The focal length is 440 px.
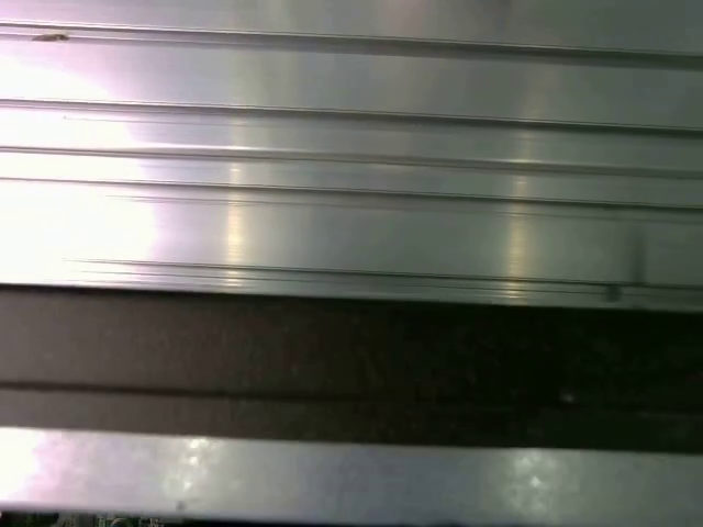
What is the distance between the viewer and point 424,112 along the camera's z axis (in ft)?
0.70

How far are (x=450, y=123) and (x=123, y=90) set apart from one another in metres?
0.16

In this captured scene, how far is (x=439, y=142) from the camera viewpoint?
0.701 ft

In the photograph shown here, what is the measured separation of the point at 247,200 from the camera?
0.22m

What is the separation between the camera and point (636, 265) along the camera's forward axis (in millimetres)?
230

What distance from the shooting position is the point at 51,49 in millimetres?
216

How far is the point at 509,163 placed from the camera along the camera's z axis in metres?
0.21

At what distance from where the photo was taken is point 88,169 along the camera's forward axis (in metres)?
0.22

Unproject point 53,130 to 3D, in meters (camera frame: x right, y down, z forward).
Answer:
(-0.149, -0.070, 0.216)

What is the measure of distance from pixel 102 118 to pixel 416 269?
0.579ft

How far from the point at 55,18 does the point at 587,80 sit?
0.27m

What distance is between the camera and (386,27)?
0.692 ft

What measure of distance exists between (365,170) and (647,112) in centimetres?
14.0

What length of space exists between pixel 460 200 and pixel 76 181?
0.20m

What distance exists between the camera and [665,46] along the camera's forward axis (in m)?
0.21

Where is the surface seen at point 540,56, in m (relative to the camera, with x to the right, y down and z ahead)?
(0.094, -0.105, 0.211)

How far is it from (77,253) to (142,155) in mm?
64

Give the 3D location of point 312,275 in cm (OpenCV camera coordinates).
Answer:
(-2.0, 0.3, 23.1)
